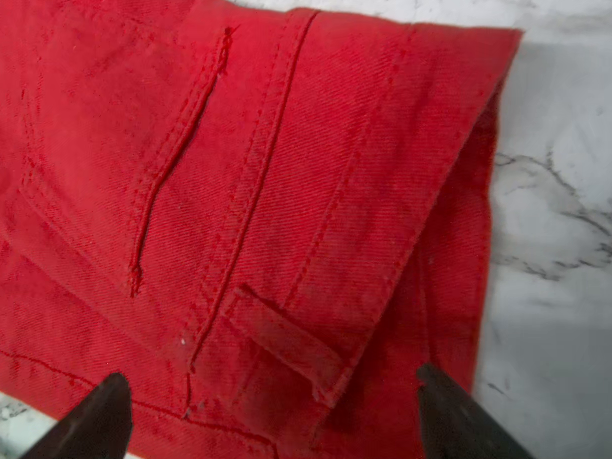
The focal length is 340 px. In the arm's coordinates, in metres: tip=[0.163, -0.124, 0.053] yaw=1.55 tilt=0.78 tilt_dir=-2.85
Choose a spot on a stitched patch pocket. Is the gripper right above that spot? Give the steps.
Stitched patch pocket: pixel (126, 81)
Where the gripper would land: (293, 380)
Error right in the image ~ -0.082 m
Error up in the image ~ 0.122 m
Image right, in the arm's axes = (cos(yaw), sin(yaw)) = (cos(1.55), sin(1.55)) = (0.021, 1.000)
Image up, in the arm's axes = (-sin(yaw), cos(yaw)) = (-1.000, 0.021)
Move = error right * image right + error up * image up = -0.082 * (0.021, 1.000) + 0.122 * (-1.000, 0.021) = (-0.124, -0.079) m
Target = tip + move = (0.163, -0.124) + (-0.124, -0.079) = (0.039, -0.203) m
Distance to move = sqrt((-0.124)**2 + (-0.079)**2) = 0.147 m
Lined up (within 0.02 m)? 0.147 >= 0.02, so no
